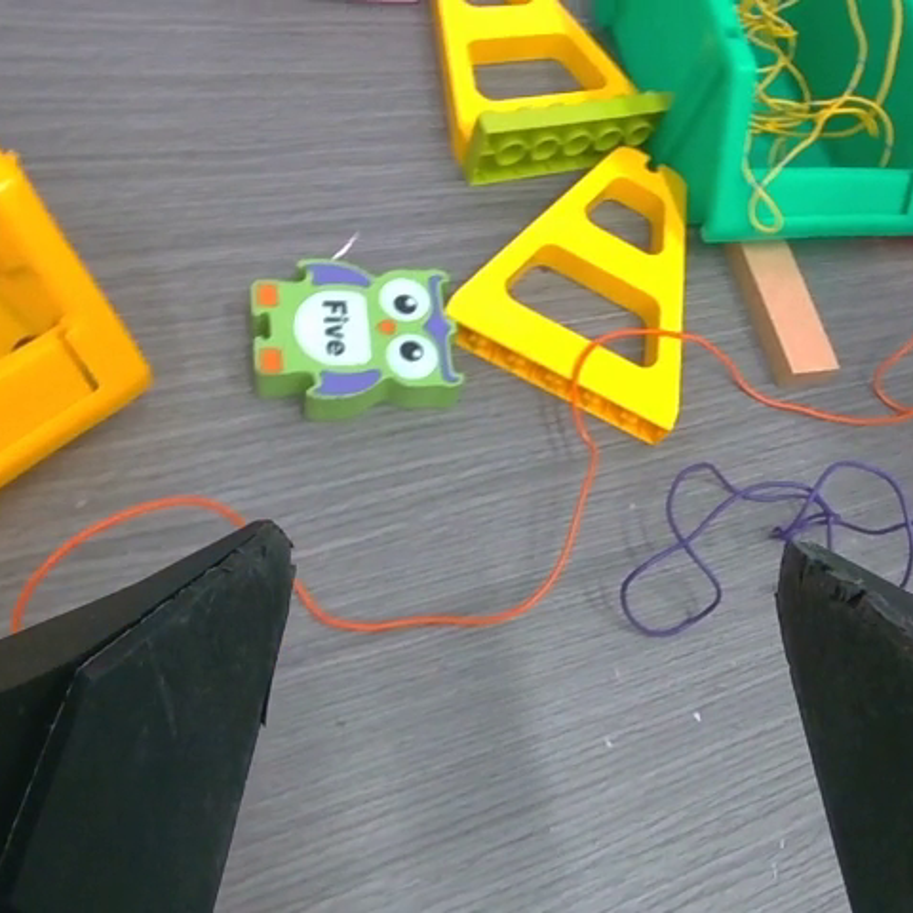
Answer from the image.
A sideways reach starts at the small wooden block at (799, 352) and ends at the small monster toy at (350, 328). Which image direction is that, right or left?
Left.
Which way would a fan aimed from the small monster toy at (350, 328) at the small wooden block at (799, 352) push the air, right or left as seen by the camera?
Right.
